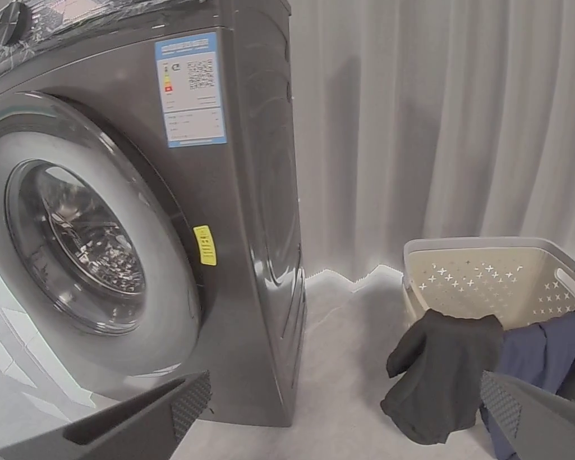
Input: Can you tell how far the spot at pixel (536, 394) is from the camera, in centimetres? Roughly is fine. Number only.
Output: 6
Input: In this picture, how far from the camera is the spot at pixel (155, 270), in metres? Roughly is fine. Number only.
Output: 0.35
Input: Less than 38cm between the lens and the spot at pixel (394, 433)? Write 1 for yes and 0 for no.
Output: 0
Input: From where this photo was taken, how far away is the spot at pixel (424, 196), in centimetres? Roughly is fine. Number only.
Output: 83
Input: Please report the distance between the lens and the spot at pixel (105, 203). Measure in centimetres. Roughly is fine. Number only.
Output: 33
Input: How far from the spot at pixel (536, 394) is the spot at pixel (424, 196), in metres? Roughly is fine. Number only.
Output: 0.86
